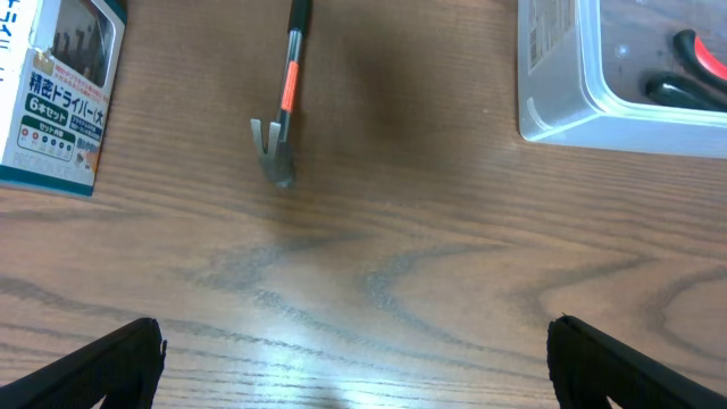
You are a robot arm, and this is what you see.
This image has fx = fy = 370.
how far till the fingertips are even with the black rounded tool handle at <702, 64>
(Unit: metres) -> Approximately 0.233 m
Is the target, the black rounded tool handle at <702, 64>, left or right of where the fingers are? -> Right
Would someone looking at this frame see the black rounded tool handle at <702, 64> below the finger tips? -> No
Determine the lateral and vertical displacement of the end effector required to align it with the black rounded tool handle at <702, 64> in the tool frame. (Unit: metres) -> Right 0.261 m, then up 0.046 m
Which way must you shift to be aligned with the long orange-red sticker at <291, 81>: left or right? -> Left
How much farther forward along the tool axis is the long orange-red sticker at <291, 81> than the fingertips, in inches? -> Approximately 7.0 in
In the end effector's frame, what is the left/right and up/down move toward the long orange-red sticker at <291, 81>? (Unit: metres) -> Left 0.048 m, then up 0.039 m
